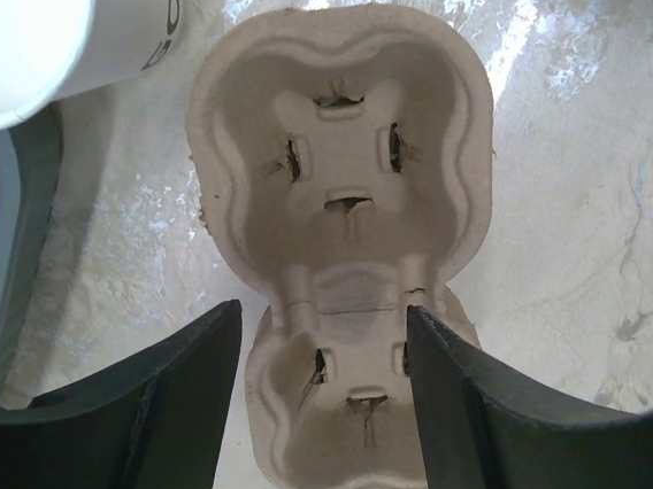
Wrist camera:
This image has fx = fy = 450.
range pixel (25, 165) to the lidless white cup at (41, 30): 79 mm
range the brown pulp carrier at (340, 189) to pixel (98, 187): 134 mm
range pixel (644, 448) to pixel (367, 261): 140 mm
range pixel (419, 208) to pixel (32, 265): 205 mm
camera range to the lidless white cup at (41, 30): 118 mm
pixel (367, 261) camera distance: 177 mm
distance from camera to the brown pulp carrier at (340, 189): 203 mm
